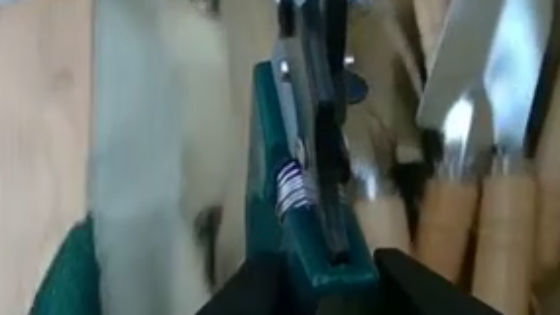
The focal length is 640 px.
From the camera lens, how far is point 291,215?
0.331 feet

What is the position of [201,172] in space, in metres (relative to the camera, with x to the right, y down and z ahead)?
(-0.017, 0.003, 0.138)

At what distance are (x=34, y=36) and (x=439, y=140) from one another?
21.6cm

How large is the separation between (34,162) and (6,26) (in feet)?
0.253

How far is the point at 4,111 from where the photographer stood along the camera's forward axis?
31.4 centimetres

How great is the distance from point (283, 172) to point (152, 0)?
61mm

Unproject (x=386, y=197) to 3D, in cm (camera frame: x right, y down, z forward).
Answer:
(3.3, 1.3, 19.8)

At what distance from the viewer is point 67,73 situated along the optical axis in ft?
1.009

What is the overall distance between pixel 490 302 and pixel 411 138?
2.27 inches

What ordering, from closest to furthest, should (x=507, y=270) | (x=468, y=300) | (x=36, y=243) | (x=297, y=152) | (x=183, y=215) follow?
(x=468, y=300) → (x=297, y=152) → (x=183, y=215) → (x=507, y=270) → (x=36, y=243)

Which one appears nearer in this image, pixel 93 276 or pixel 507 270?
pixel 93 276

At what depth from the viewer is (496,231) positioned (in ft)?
0.633

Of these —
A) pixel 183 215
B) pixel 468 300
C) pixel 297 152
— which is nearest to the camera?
pixel 468 300

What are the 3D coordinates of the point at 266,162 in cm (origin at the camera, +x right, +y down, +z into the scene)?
(-0.3, 0.1, 11.5)

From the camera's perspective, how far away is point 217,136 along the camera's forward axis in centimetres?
14.6

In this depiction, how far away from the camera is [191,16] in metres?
0.155

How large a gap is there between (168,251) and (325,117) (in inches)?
1.91

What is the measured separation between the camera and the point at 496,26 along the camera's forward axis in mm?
203

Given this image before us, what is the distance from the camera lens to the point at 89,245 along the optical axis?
118 mm

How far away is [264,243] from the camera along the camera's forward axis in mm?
117

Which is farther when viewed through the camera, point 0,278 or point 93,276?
point 0,278

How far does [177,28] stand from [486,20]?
0.105 metres

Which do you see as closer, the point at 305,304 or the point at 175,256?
the point at 305,304
